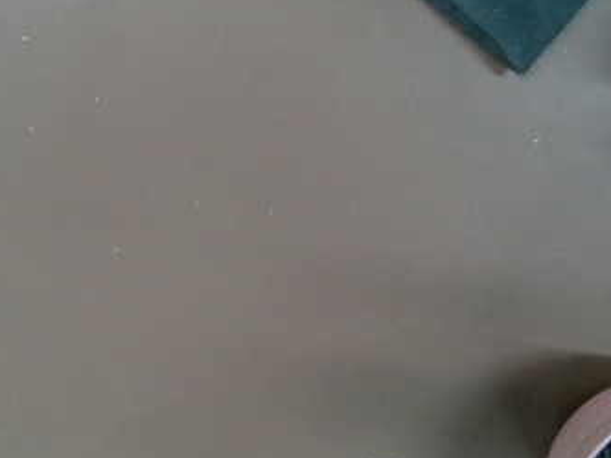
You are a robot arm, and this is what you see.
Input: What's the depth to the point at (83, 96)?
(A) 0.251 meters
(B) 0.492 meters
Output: B
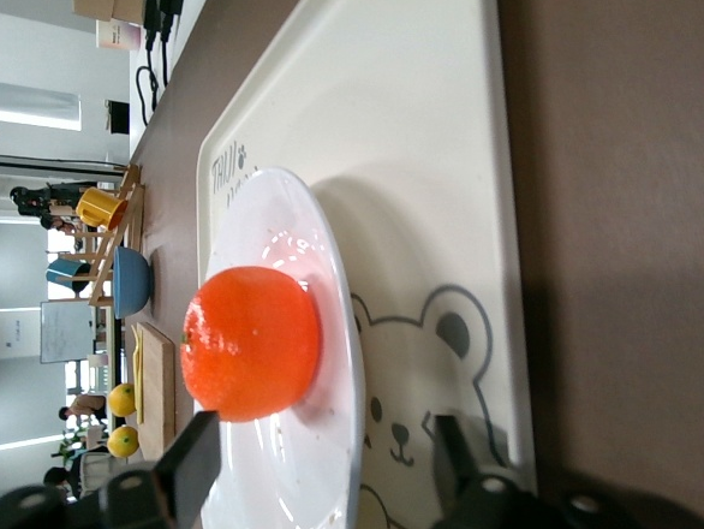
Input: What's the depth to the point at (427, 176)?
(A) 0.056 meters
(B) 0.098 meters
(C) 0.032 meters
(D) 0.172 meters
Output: D
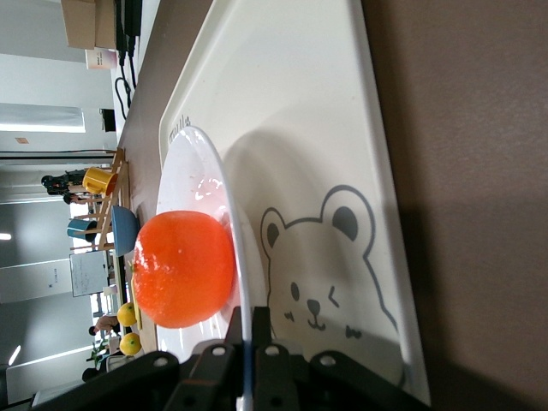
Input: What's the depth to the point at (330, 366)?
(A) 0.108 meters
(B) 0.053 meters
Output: A
